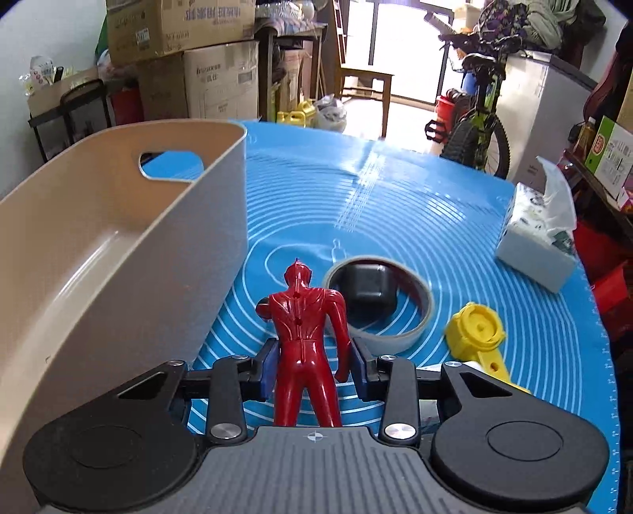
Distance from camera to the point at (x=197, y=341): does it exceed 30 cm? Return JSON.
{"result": false}
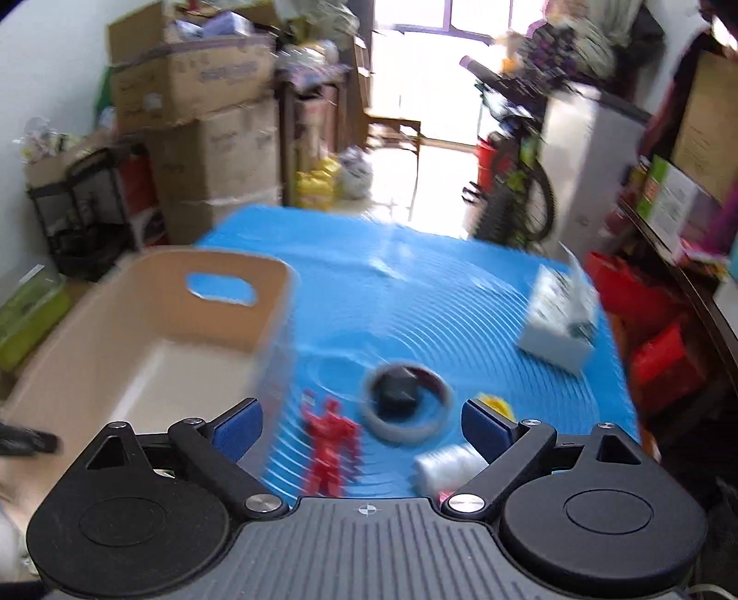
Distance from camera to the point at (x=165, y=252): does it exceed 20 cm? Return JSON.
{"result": true}
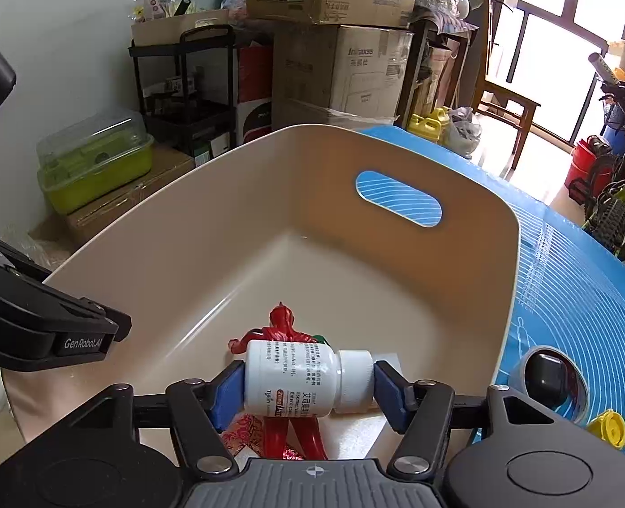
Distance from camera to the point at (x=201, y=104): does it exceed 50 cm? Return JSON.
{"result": true}
